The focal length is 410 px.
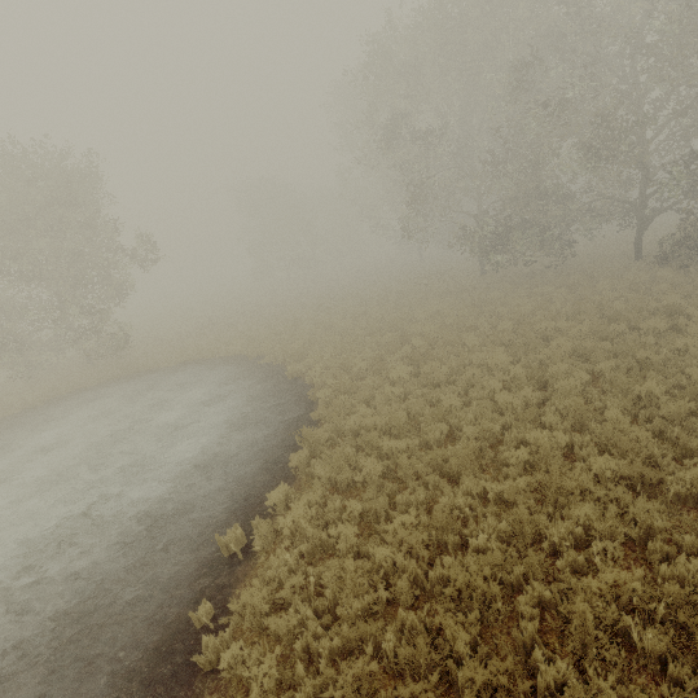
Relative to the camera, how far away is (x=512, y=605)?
488 centimetres

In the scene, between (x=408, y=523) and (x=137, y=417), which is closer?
(x=408, y=523)

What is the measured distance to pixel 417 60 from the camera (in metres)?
22.5

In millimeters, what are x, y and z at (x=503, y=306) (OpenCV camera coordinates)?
(7098, -1964, 18797)

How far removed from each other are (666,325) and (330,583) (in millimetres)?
11716

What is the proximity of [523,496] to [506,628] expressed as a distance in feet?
7.82

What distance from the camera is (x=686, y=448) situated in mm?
6751

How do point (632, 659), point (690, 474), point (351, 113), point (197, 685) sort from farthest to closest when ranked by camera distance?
point (351, 113) > point (690, 474) > point (197, 685) > point (632, 659)

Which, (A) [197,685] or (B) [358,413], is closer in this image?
(A) [197,685]

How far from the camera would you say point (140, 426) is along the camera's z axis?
14125 millimetres

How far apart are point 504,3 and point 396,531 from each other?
2451cm

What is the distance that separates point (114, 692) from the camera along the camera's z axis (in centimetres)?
517

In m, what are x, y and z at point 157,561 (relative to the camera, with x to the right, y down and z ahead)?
(-3.33, 3.70, 7.34)

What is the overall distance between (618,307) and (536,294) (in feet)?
16.0

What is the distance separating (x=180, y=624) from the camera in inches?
233

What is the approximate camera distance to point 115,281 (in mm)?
21568

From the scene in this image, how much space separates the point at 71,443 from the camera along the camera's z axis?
45.7ft

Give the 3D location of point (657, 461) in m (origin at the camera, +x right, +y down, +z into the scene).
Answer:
(5.20, 1.90, 6.81)

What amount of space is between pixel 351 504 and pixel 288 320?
19.7m

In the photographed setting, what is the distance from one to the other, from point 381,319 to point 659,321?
11472 millimetres

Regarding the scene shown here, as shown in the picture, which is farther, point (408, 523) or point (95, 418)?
point (95, 418)

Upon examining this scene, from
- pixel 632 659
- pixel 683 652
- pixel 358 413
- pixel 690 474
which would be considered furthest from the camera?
pixel 358 413
